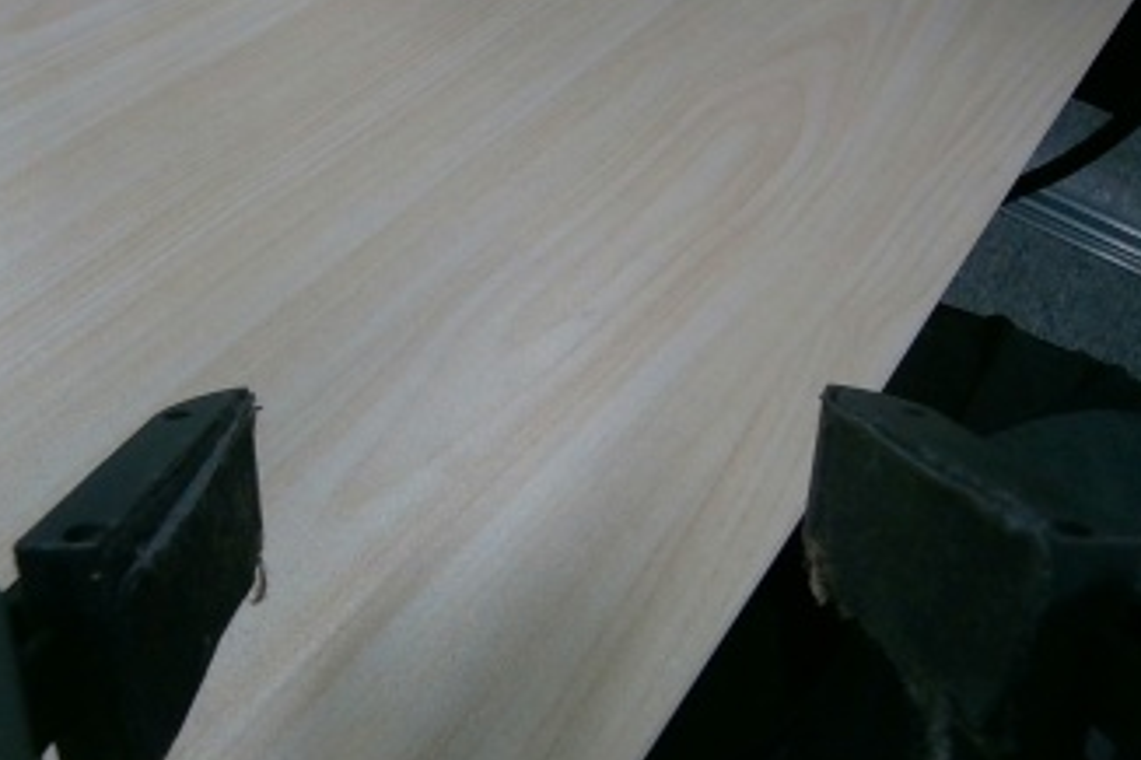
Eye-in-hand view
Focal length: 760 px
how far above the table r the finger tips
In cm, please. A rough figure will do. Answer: 3 cm
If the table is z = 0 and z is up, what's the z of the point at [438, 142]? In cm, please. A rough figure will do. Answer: 0 cm
